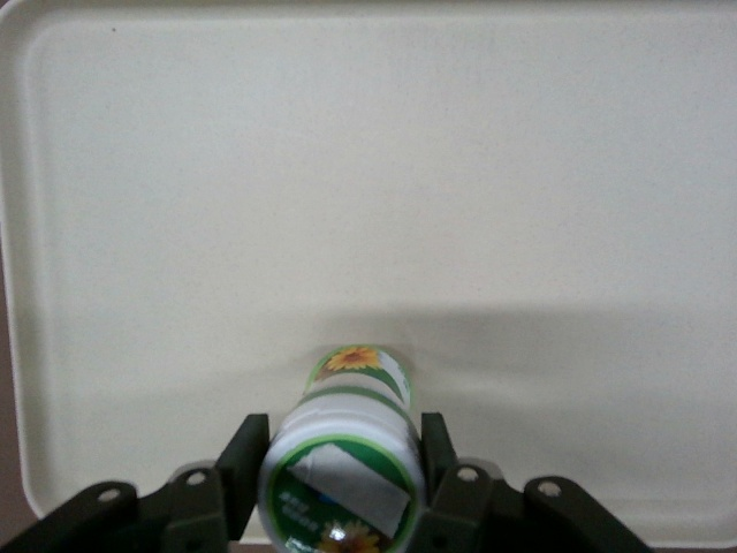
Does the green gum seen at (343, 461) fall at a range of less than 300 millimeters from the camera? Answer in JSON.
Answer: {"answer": true}
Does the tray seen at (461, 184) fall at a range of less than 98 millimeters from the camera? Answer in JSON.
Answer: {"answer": false}
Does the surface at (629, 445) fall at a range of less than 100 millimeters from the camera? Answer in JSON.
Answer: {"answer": false}
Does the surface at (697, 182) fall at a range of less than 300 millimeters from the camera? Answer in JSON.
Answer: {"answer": true}
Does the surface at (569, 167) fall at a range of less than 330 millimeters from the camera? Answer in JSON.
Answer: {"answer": true}
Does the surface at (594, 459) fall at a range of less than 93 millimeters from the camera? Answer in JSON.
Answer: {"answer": false}
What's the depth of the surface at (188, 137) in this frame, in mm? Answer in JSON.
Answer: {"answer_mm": 216}
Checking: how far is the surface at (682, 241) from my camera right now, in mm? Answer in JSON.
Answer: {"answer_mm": 216}
